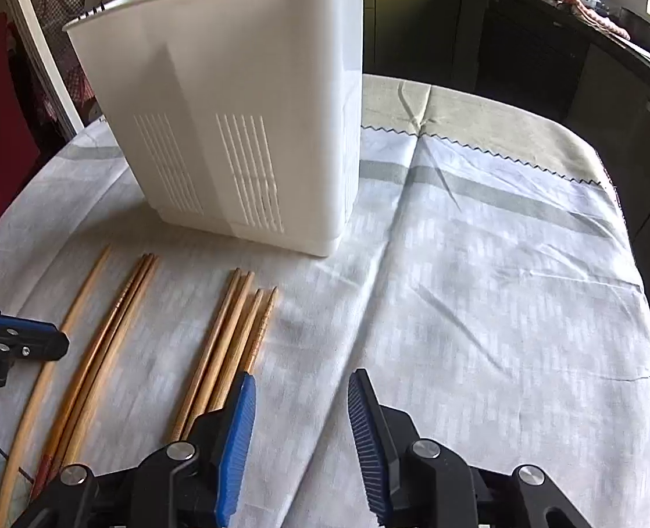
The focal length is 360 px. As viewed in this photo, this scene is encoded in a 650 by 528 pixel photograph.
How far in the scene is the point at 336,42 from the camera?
0.366 feet

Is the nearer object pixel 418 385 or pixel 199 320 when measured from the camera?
pixel 418 385

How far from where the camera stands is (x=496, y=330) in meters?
0.182

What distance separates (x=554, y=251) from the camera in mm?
215

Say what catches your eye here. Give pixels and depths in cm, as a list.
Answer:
- single chopstick [84,292]: 20.4 cm
- holder [242,87]: 13.0 cm
- pale patchwork cloth [474,292]: 19.6 cm

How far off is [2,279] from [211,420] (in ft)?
0.936

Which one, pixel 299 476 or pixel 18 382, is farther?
pixel 18 382

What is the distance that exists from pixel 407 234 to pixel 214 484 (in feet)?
0.622

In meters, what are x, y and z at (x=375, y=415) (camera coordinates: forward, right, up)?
(0.092, 0.014, -0.041)

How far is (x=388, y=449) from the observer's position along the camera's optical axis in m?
0.076

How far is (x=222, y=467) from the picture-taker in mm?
68

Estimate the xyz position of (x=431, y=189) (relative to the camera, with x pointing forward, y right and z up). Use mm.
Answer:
(249, 77, 54)

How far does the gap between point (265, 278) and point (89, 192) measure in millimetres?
208

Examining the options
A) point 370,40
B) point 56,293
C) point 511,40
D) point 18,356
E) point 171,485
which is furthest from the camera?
point 370,40

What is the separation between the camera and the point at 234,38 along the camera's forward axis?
0.111m

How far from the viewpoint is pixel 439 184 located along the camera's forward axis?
253 millimetres

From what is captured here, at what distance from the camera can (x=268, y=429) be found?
6.07 inches

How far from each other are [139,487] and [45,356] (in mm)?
161
